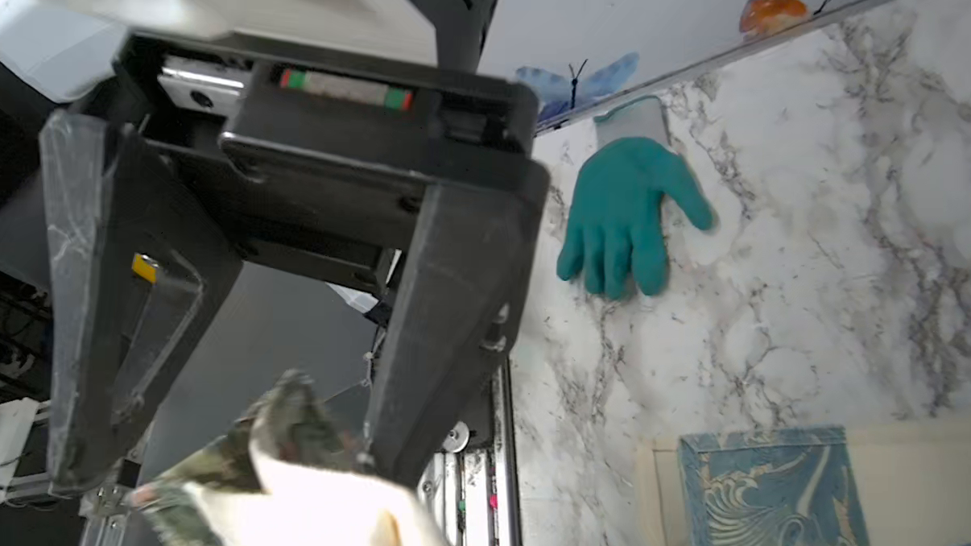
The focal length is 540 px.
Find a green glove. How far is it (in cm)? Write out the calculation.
Position in the image: (635, 169)
Edges: (584, 275), (678, 155)
Span in the image = √((678 − 584)² + (275 − 155)²) = 152 px
True span ≈ 14.3 cm
Distance = focal length × true span ÷ span in the image = 540 × 14.3 ÷ 152 = 50.8 cm
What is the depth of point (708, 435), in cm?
38.3
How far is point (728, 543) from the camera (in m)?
0.363
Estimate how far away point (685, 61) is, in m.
0.623
